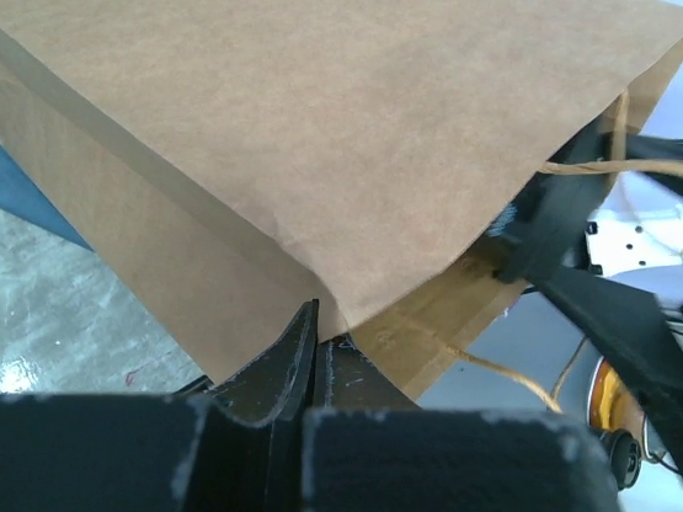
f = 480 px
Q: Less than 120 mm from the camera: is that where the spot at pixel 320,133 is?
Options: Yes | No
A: No
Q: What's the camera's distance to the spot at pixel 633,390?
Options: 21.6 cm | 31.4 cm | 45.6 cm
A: 21.6 cm
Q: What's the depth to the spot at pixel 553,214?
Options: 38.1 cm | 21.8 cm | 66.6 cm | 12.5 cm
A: 21.8 cm
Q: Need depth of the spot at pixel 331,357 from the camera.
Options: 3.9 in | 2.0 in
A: 3.9 in
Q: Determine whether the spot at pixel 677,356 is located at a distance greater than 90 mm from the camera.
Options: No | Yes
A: Yes
